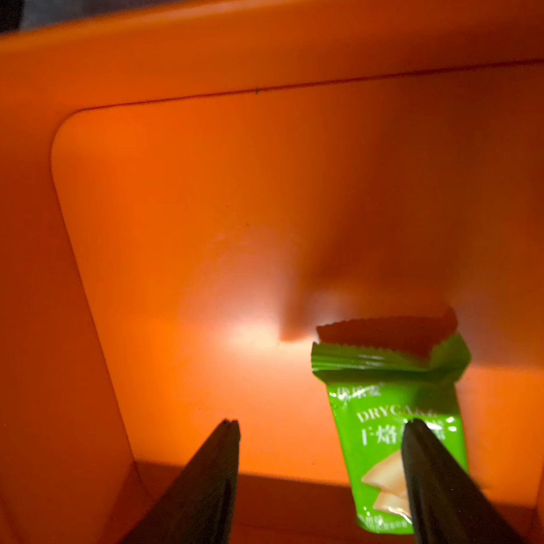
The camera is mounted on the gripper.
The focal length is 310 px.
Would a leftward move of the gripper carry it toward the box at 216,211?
Yes.
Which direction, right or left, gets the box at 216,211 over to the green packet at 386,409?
Right.
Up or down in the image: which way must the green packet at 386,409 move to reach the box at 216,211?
Up.
